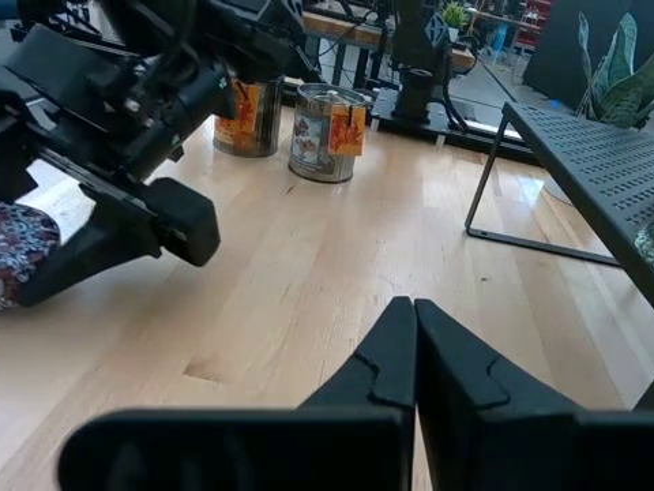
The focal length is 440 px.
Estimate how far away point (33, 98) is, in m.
0.27
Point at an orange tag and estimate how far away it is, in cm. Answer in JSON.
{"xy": [346, 116], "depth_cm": 45.3}
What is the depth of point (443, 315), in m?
0.10
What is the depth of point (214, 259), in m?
0.34
